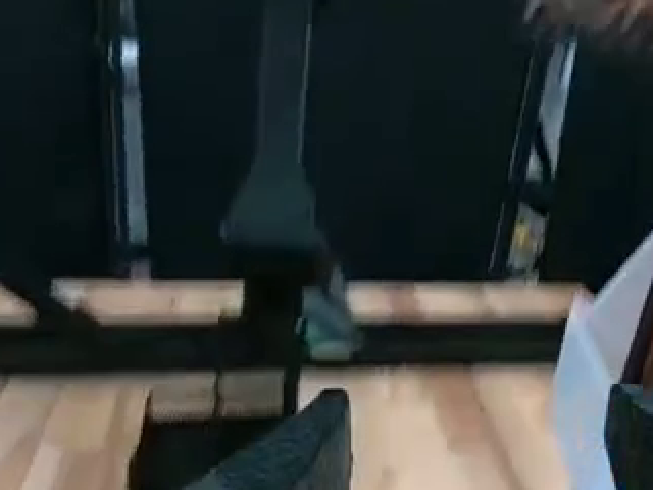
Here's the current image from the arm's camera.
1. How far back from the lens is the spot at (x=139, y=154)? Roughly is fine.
approx. 137cm
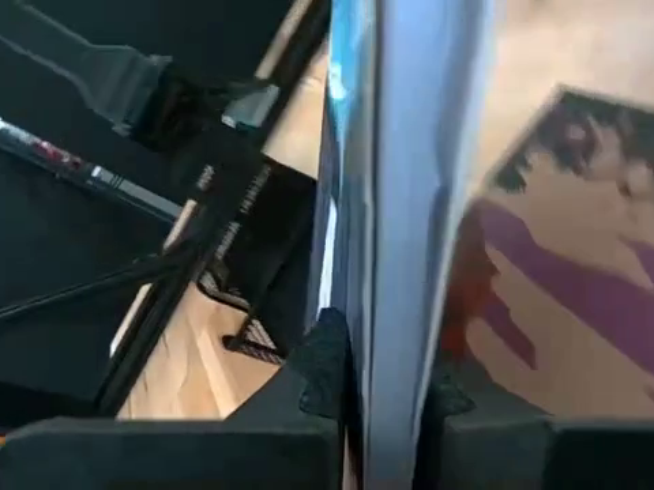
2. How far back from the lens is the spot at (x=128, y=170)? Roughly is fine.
approx. 121cm
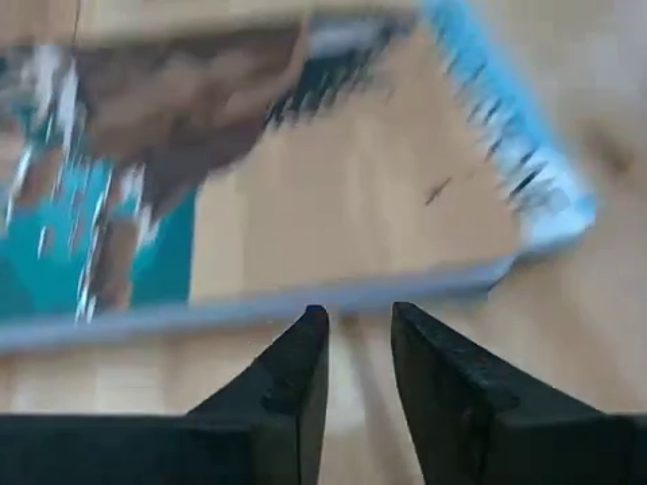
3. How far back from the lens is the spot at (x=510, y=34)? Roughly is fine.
approx. 26cm
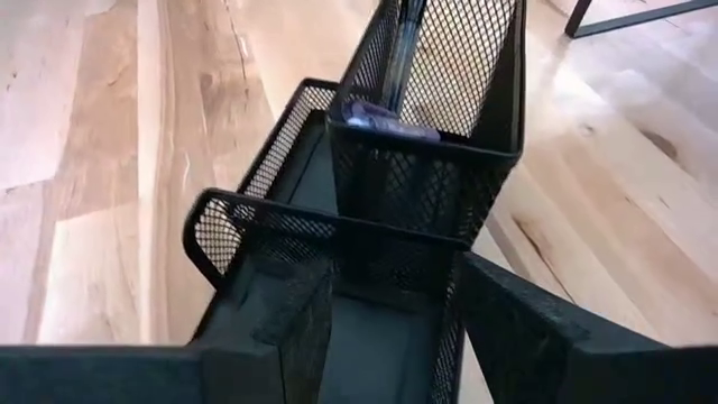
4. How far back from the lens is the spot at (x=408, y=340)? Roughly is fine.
approx. 15cm
